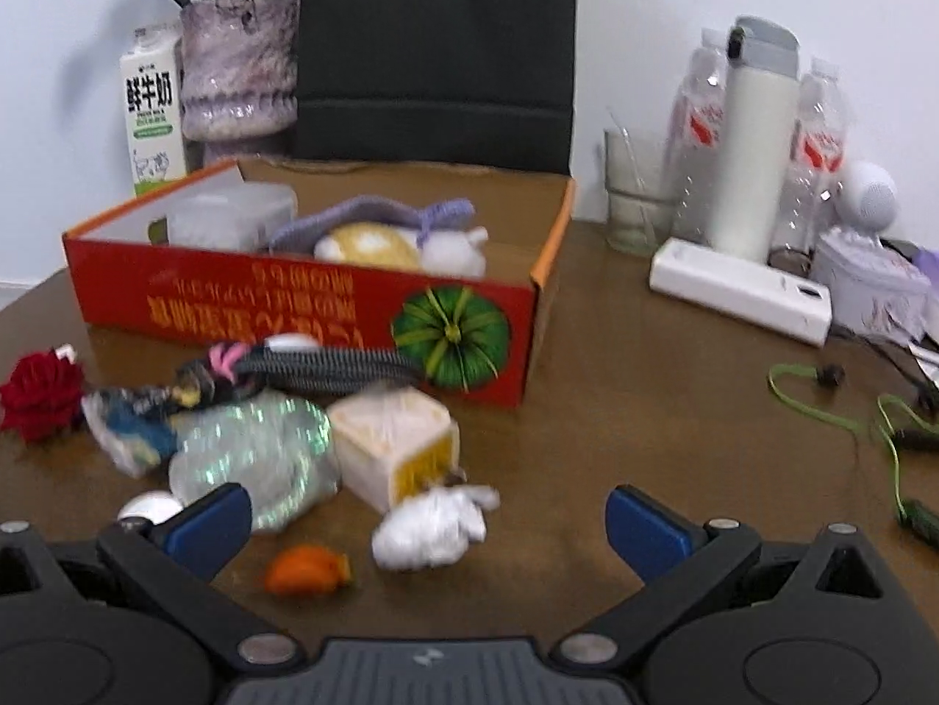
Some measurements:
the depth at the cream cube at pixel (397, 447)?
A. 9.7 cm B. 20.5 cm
B. 20.5 cm
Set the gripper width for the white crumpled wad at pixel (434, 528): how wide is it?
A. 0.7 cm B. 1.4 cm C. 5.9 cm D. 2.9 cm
D. 2.9 cm
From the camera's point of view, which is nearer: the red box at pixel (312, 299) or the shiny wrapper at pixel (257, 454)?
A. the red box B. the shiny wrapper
B. the shiny wrapper
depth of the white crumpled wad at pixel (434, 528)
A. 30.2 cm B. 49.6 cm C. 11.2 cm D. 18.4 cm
D. 18.4 cm
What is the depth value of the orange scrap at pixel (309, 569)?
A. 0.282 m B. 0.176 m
B. 0.176 m
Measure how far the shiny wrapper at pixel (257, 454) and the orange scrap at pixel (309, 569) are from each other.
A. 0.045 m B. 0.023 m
A. 0.045 m
